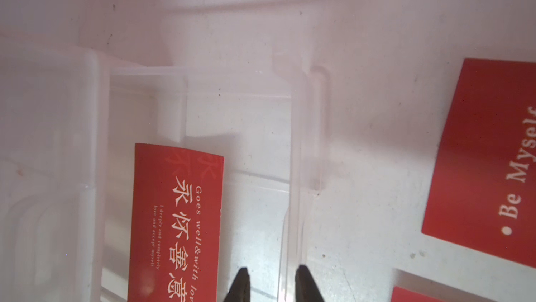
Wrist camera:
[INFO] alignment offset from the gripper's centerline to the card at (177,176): 7.9 centimeters to the left, 2.0 centimeters down
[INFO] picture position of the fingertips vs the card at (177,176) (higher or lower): lower
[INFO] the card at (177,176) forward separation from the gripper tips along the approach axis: 9.8 centimeters
